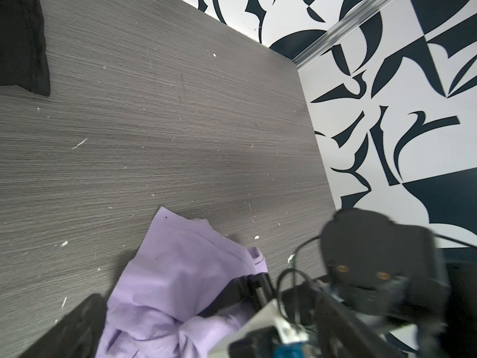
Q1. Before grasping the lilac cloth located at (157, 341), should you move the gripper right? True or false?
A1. False.

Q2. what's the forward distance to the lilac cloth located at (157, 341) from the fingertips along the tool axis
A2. 7.5 cm.

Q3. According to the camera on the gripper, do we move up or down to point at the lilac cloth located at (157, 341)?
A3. Down.

